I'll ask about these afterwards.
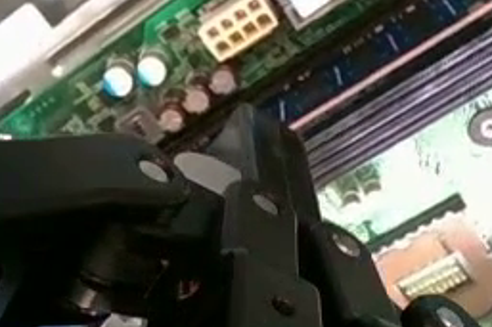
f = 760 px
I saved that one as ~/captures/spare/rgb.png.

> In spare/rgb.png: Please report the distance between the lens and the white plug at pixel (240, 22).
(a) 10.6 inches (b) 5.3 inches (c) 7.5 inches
c
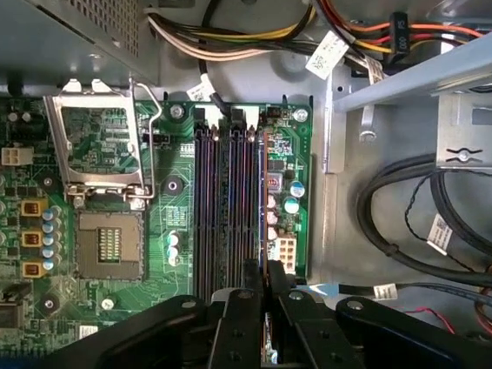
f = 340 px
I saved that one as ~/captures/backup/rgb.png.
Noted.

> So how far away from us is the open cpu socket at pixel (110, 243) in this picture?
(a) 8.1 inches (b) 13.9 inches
a
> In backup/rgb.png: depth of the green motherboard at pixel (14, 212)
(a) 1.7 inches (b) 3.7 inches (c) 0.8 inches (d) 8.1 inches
d
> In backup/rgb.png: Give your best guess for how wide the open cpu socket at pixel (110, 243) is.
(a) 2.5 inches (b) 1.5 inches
b
